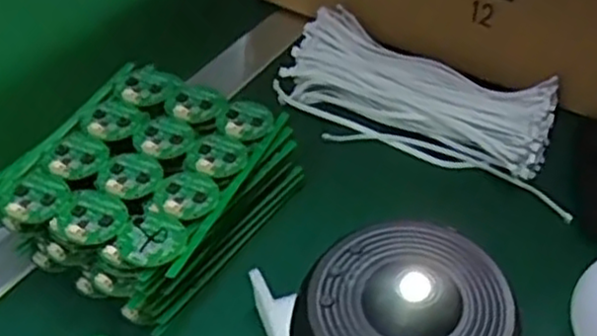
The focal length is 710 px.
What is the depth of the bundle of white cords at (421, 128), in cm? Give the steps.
Edges: (306, 24), (571, 220)
Real span: about 25.2 cm
Span in the image = sqrt((571 - 306)^2 + (220 - 24)^2) = 330 px
Distance from the camera = focal length * real span / span in the image = 710 * 25.2 / 330 = 54.2 cm
